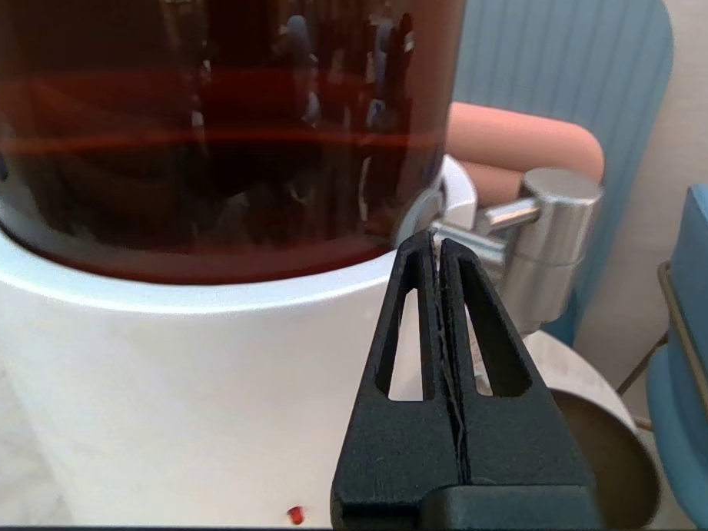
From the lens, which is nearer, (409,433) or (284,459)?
(409,433)

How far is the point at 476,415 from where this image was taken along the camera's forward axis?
8.0cm

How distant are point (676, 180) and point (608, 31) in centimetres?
33.1

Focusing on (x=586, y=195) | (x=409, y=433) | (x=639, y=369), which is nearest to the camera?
(x=409, y=433)

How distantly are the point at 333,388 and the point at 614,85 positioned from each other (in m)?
0.953

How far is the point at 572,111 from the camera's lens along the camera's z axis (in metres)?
0.952

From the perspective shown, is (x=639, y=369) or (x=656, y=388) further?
(x=639, y=369)

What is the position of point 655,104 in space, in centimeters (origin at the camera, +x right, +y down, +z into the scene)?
(56.4, -30.1, 89.8)

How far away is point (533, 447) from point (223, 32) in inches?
5.04

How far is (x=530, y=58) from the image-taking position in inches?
36.67

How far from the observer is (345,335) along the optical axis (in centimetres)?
17.2

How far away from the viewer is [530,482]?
0.224ft

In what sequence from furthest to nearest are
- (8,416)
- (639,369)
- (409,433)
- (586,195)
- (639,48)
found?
(639,369) → (639,48) → (8,416) → (586,195) → (409,433)

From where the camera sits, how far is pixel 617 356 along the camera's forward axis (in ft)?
4.030

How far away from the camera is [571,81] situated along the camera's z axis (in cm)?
92.7

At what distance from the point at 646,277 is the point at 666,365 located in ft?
0.717

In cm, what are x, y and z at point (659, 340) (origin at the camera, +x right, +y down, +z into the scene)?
(71.4, 17.4, 111.7)

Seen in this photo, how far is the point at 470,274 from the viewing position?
0.391 ft

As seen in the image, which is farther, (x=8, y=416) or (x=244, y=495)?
(x=8, y=416)

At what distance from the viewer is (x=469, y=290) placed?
0.388ft

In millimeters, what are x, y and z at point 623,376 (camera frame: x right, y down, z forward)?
(703, 289, 1251)

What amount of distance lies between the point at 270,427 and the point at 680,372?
0.870 m

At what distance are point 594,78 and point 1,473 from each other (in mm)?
1021
